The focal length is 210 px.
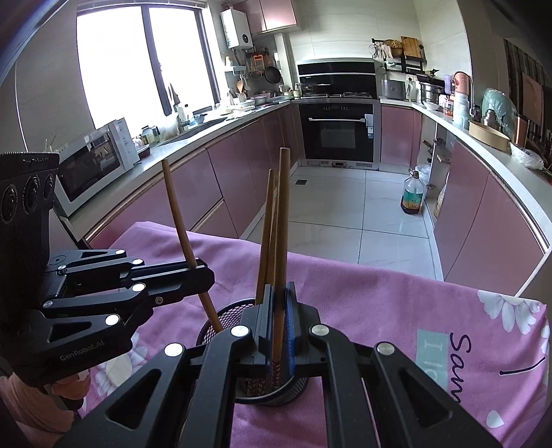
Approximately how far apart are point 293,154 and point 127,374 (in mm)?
2278

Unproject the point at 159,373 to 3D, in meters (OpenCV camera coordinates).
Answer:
(-0.039, 0.045, 0.052)

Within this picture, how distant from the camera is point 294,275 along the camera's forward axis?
291 mm

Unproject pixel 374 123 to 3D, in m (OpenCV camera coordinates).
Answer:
(0.948, -1.117, 1.686)

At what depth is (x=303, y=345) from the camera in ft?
0.240

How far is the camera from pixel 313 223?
1.550m

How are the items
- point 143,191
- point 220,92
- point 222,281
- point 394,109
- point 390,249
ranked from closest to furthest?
1. point 222,281
2. point 143,191
3. point 390,249
4. point 394,109
5. point 220,92

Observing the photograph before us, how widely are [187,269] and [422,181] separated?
1729 millimetres

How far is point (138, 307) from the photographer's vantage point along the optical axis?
8.0 cm

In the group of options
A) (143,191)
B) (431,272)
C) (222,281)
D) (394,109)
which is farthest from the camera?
(394,109)

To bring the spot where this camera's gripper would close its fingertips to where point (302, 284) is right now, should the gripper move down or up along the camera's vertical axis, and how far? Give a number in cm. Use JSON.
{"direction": "down", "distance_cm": 2.5}

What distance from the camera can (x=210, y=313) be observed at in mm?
126

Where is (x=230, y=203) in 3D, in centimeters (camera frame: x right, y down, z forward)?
(-28.1, -21.0, 124.2)

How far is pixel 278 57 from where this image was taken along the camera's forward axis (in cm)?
189.1

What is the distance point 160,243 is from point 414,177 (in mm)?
1608

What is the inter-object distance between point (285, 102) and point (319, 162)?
0.777m

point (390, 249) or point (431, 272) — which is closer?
point (431, 272)

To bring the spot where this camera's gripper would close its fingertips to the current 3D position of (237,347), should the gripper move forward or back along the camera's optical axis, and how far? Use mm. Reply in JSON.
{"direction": "back", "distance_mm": 59}

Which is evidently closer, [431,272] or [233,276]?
[233,276]

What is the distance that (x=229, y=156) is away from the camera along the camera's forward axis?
1151mm

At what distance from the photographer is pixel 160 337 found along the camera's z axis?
248 millimetres

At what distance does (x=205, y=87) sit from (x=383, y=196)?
2043 mm

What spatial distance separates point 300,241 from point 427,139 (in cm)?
136.1

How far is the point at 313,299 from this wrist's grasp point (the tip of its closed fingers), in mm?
146

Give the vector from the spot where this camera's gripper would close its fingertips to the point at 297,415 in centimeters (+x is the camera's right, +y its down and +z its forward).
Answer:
(2.0, 14.4, 3.0)

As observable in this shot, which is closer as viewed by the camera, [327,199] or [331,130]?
[327,199]

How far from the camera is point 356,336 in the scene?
8.49 inches
